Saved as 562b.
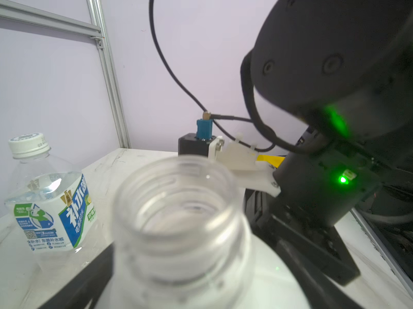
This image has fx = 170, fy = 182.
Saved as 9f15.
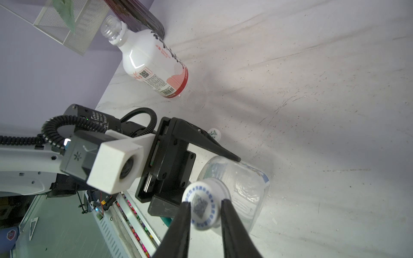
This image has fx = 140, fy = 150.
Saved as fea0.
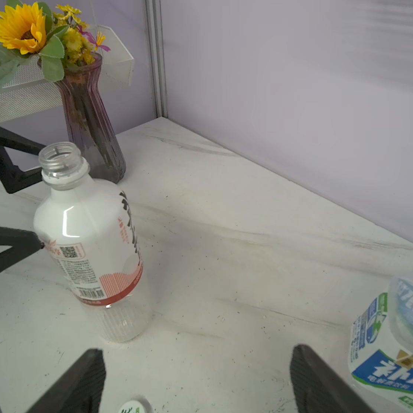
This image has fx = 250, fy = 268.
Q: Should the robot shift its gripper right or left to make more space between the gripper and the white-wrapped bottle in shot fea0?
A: Right.
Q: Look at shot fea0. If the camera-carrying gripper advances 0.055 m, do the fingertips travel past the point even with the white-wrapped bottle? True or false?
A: False.
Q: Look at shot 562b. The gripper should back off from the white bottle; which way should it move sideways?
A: Right.
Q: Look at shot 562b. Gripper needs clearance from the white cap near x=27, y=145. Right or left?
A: Right.
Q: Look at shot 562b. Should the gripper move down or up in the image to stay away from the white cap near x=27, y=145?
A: Down.
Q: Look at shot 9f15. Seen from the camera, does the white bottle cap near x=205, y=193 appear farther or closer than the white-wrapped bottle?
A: Closer.
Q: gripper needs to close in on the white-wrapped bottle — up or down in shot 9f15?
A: Up.
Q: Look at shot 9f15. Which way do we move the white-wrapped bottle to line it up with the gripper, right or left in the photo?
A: Right.
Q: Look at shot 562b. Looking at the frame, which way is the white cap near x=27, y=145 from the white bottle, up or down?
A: Up.
